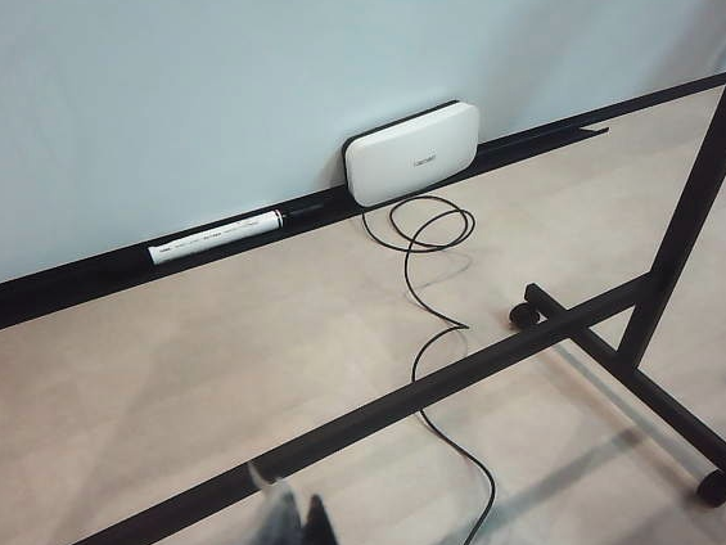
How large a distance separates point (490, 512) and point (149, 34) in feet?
2.966

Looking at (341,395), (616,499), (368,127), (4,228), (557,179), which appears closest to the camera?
(4,228)

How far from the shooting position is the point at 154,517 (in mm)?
651

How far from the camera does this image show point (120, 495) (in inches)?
40.45

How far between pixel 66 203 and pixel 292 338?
3.022 feet

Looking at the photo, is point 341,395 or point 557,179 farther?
point 557,179

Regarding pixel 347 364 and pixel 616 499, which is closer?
pixel 616 499

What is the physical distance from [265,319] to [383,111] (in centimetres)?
92.8

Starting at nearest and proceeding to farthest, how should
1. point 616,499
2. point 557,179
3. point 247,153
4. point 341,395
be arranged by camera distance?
point 247,153 → point 616,499 → point 341,395 → point 557,179

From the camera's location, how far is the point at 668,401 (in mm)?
1037

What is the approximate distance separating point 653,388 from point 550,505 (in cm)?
28.3

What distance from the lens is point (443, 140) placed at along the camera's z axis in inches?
20.12

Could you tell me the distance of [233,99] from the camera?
0.426 metres

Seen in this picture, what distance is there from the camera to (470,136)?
0.529 m

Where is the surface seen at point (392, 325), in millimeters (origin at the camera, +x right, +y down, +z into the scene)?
(68, 123, 1334)

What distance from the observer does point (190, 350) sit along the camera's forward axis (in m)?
1.288

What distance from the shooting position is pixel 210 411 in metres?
1.161

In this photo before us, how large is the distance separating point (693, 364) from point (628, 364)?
0.240 metres

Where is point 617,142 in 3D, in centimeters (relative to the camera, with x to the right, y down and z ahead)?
(84.5, -43.3, 196.8)

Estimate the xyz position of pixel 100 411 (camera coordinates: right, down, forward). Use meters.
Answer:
(-0.526, 0.280, 1.164)

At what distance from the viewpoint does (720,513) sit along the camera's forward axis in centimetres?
98.3

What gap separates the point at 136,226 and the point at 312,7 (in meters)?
0.207
